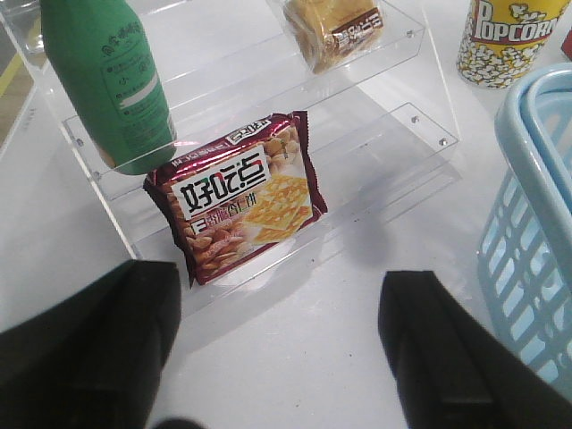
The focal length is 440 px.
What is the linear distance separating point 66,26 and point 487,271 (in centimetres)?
37.6

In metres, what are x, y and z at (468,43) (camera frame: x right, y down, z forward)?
(0.234, -0.194, 0.568)

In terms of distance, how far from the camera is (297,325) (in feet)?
1.301

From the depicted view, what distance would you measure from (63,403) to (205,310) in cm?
34.8

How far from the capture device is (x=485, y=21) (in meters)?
0.526

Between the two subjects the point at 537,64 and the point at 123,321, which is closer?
the point at 123,321

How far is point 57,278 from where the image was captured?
428 millimetres

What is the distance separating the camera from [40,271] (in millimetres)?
434

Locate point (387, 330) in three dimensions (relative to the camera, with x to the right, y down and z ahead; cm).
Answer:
(2.4, 3.3, 10.6)

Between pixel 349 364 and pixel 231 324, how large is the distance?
0.363 feet

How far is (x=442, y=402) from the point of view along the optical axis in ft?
0.232

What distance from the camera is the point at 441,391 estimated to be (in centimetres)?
7.2

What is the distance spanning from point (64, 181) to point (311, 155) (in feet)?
0.934

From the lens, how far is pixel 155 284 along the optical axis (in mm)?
102

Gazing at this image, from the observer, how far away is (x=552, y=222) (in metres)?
0.240

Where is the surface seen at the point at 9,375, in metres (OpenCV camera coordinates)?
(-0.041, 0.027, 0.065)

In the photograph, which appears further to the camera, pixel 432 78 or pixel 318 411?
pixel 432 78

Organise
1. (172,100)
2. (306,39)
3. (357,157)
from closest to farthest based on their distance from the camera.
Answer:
(306,39)
(357,157)
(172,100)

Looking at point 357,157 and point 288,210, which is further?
point 357,157

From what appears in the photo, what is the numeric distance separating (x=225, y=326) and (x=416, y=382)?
338 millimetres

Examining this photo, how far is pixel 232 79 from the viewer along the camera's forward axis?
24.16 inches

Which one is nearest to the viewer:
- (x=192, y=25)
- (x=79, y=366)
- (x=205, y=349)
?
(x=79, y=366)

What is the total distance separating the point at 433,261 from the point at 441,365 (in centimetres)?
37.1
